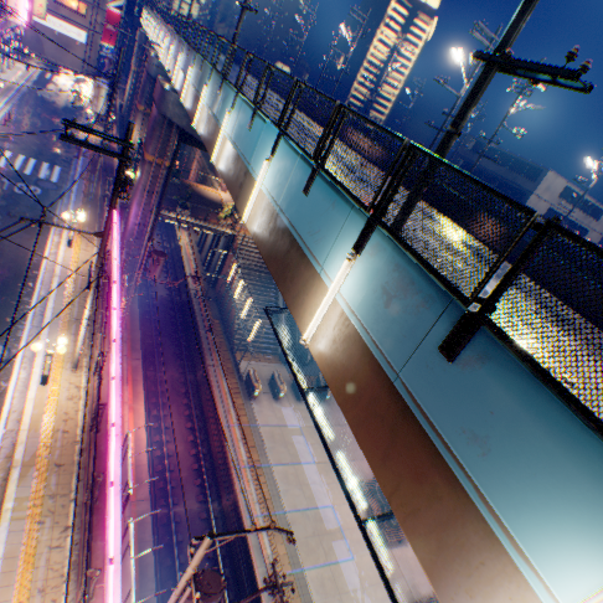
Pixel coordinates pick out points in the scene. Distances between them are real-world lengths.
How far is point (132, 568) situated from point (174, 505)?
9739mm

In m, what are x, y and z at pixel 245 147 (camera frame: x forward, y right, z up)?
(12.20, -1.64, 4.61)

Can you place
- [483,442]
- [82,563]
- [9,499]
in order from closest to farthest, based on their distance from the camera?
1. [483,442]
2. [82,563]
3. [9,499]

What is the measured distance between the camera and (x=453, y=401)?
439 cm

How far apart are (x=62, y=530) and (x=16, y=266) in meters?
14.2

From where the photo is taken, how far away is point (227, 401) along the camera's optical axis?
88.5ft

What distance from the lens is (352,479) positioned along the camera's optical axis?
25.7 meters

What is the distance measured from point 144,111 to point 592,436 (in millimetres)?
41822

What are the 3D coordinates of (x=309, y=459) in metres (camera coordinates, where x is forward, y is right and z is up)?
(25.57, 0.61, -10.38)

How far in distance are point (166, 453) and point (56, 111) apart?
38.4 metres

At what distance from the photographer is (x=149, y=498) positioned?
19.4 metres

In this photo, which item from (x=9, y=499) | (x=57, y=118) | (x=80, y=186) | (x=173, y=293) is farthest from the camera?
(x=57, y=118)

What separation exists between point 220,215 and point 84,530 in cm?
2756

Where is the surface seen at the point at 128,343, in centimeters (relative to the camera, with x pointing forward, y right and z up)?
(2770, -1172, -290)

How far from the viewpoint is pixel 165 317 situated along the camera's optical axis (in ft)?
111

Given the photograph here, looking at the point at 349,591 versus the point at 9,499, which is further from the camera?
the point at 349,591

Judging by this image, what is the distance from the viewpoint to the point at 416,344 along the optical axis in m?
5.02

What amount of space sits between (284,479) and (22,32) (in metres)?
58.7

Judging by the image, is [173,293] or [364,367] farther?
[173,293]

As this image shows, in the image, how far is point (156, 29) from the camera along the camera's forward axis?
138 ft

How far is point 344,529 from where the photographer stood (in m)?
22.3

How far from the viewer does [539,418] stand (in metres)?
3.56

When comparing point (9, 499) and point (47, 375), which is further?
point (47, 375)
